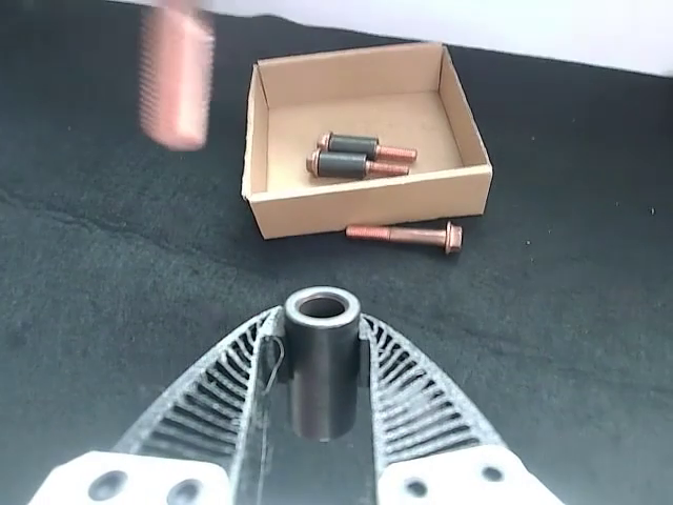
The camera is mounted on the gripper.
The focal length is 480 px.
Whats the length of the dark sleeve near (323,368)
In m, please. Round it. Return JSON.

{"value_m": 0.04}

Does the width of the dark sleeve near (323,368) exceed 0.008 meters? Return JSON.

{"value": true}

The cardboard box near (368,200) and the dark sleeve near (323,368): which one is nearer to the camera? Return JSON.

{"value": "dark sleeve"}

